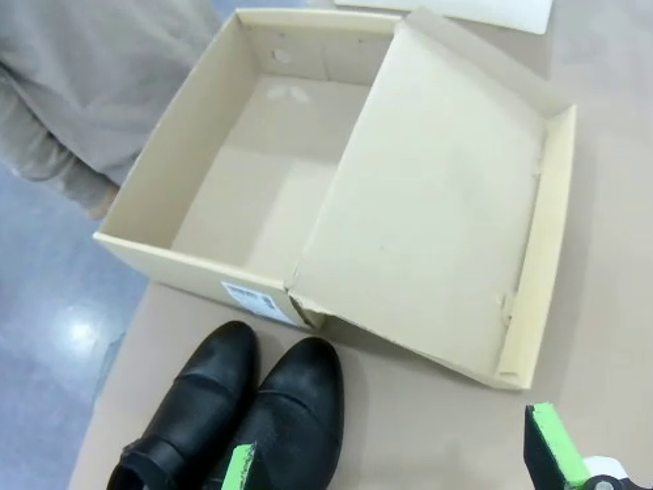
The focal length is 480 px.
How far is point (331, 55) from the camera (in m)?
0.529
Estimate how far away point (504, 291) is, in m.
0.431
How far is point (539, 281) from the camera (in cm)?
41.0
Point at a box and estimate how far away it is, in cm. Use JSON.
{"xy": [356, 168], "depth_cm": 38.6}
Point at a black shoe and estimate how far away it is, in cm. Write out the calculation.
Location: (295, 414)
Endpoints: (237, 428), (328, 480)
Size in pixels = √((328 - 237)² + (480 - 428)²) = 105 px
Actual size ≈ 9.2 cm
Depth = focal length × actual size / size in pixels = 480 × 9.2 / 105 = 42.1 cm
